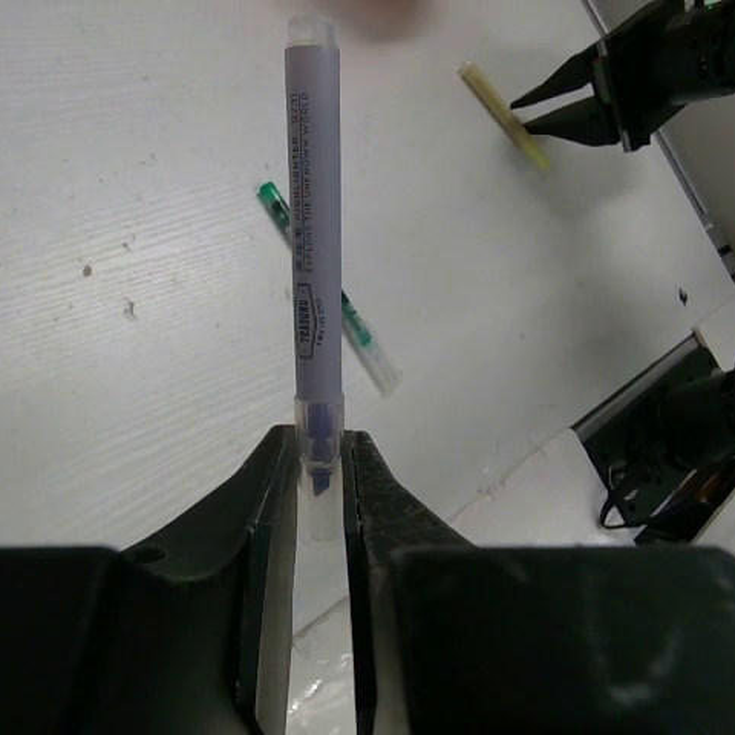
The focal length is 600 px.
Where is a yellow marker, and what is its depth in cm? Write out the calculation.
Position in the image: (472, 75)
Endpoints: (463, 64), (549, 170)
Apparent span = √((549 - 463)² + (170 - 64)²) = 136 px
Actual span ≈ 10.9 cm
Depth = focal length · actual span / apparent span = 600 · 10.9 / 136 = 48.1 cm
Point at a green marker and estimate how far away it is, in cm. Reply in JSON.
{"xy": [363, 340], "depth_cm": 35.6}
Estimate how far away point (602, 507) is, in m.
0.42
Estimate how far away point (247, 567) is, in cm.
6.9
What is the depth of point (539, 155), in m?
0.49
